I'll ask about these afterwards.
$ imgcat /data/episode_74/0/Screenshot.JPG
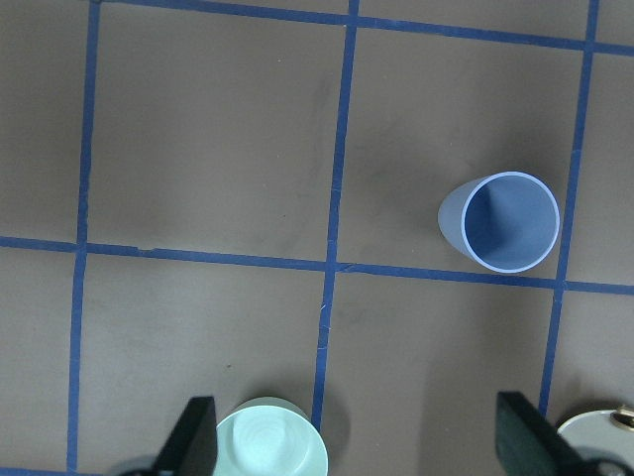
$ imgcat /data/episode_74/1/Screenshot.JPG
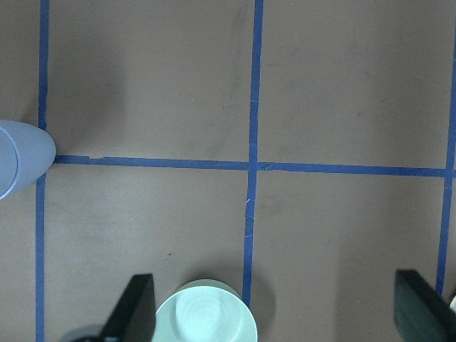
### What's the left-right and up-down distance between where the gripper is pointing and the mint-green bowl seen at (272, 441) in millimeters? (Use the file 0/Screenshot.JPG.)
Approximately 61 mm left and 182 mm down.

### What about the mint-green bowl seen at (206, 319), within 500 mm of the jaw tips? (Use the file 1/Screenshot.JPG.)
yes

